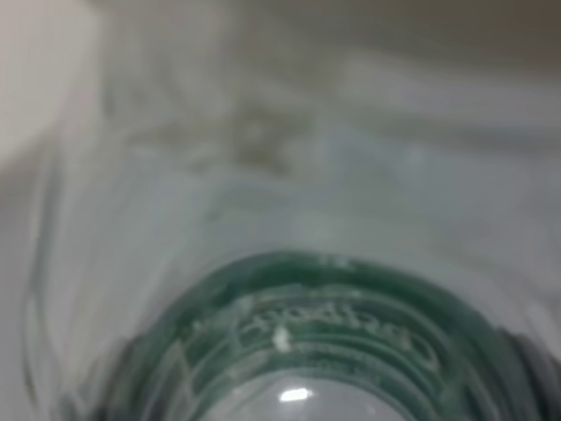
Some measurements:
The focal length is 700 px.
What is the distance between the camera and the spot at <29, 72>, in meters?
I'd estimate 0.303 m.
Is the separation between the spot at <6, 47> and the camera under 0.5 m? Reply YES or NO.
YES.
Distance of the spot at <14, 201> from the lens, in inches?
Maybe 13.6 in.
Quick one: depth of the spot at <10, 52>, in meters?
Depth: 0.289 m.
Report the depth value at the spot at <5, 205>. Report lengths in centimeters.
34.5 cm from the camera.
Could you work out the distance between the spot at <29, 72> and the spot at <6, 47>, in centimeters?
Roughly 1.9 cm.
